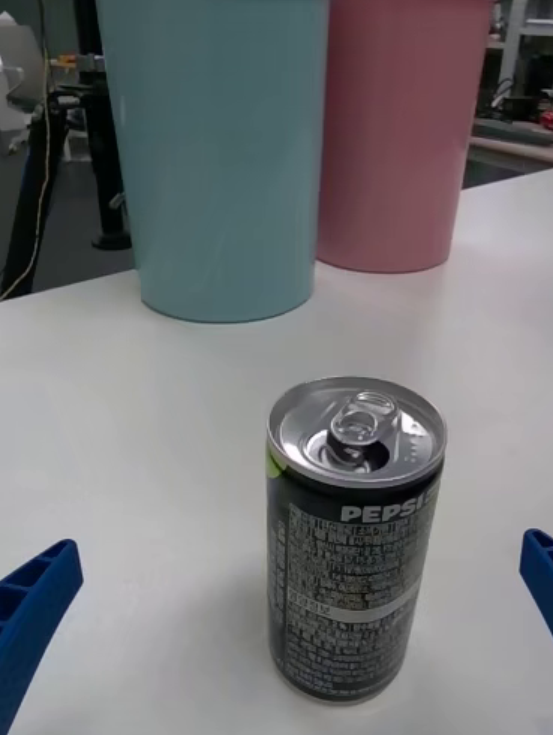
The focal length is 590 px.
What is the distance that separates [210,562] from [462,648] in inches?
4.31

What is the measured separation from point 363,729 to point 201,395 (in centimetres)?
22.2

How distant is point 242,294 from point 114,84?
0.534 feet

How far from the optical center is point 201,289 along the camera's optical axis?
17.46 inches

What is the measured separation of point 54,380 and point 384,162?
1.038 ft

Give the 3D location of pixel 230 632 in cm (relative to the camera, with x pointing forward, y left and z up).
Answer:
(22.6, 1.8, -10.3)

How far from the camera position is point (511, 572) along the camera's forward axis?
248mm

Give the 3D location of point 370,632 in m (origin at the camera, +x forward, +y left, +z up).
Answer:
(0.179, -0.030, -0.083)

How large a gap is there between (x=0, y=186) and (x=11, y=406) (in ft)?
15.054

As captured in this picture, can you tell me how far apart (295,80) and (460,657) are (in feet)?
1.141

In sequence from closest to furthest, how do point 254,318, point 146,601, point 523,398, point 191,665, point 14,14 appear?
point 191,665, point 146,601, point 523,398, point 254,318, point 14,14

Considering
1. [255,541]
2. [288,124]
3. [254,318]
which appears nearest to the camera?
[255,541]

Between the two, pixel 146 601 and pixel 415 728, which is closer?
pixel 415 728

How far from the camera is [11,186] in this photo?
435.9cm

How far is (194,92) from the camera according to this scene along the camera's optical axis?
14.55 inches

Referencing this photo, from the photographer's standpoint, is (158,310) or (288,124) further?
(158,310)

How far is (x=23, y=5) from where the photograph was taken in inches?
246.45

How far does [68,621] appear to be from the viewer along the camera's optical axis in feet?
0.758

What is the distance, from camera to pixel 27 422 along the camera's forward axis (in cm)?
34.8

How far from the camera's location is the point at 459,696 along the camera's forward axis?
20.1cm

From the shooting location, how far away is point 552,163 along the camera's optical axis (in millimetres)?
1551

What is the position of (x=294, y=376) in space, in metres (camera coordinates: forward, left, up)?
(0.392, -0.012, -0.006)

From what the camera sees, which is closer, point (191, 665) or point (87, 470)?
point (191, 665)
